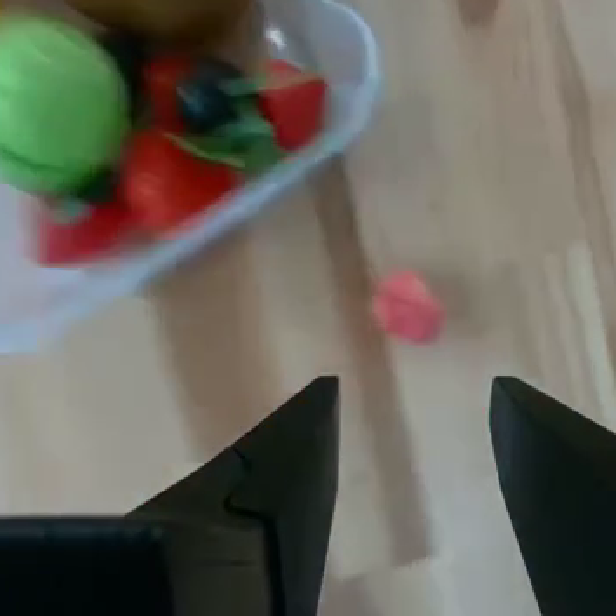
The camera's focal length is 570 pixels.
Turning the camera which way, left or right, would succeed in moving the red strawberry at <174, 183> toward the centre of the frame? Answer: Left
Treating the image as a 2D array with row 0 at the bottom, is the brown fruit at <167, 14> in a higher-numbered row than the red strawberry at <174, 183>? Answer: Yes
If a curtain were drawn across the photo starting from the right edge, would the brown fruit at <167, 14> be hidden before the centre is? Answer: No
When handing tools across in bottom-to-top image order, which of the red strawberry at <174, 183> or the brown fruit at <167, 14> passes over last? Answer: The brown fruit
